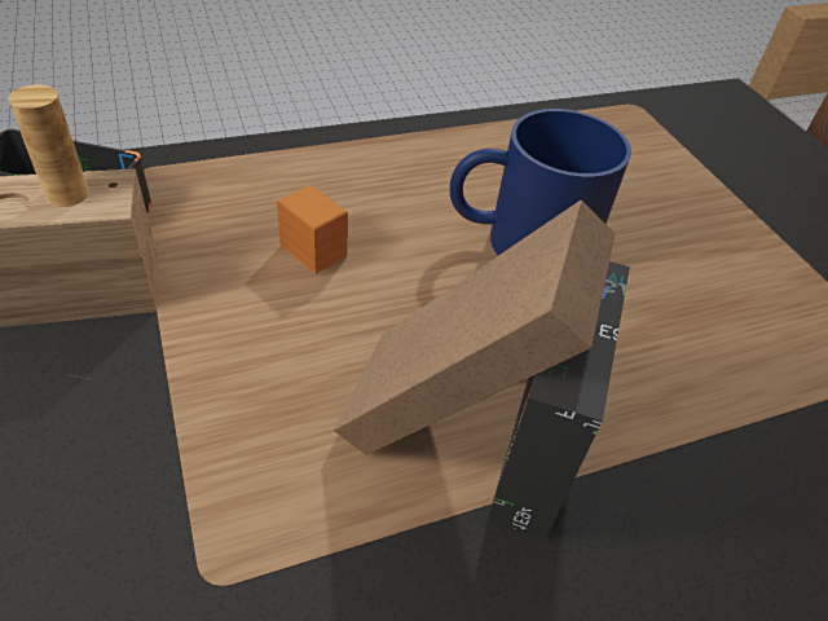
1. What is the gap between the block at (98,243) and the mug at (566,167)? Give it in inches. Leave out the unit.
8
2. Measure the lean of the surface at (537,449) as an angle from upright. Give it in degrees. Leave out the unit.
0
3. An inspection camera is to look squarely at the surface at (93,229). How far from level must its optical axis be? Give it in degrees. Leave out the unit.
0
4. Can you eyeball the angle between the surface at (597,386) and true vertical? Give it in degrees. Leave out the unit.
90
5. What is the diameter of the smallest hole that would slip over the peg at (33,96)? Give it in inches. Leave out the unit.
1
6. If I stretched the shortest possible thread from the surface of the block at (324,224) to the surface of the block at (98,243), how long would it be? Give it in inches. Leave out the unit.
3
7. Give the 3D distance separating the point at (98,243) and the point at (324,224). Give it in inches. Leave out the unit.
5
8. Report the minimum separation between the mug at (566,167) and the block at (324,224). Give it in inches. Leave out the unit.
3
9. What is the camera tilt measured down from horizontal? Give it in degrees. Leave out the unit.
46
